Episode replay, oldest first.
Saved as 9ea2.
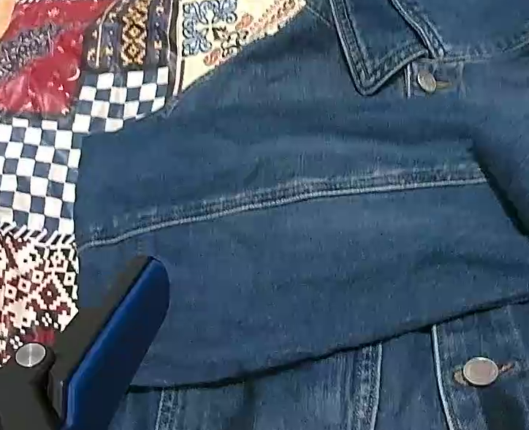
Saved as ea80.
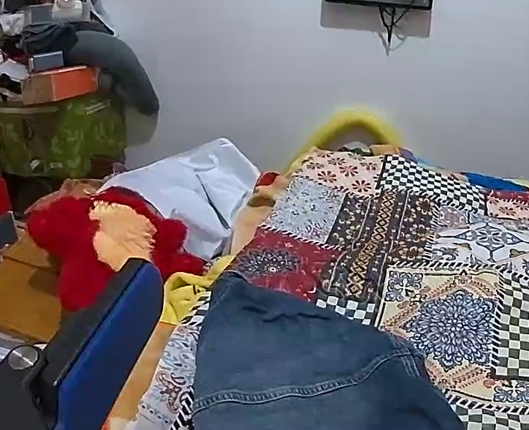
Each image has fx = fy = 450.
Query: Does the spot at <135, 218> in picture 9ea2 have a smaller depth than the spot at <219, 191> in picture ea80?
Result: yes
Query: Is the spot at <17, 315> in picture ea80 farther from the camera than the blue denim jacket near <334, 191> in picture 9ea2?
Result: yes
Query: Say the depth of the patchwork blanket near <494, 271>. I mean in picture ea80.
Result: ~60.5 centimetres
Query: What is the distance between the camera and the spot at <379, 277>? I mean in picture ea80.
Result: ~66.3 centimetres
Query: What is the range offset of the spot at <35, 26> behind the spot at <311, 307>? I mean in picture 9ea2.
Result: ~21.1 centimetres
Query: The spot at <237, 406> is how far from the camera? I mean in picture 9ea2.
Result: ~21.7 centimetres
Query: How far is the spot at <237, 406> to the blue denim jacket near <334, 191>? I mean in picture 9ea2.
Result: ~13.5 centimetres
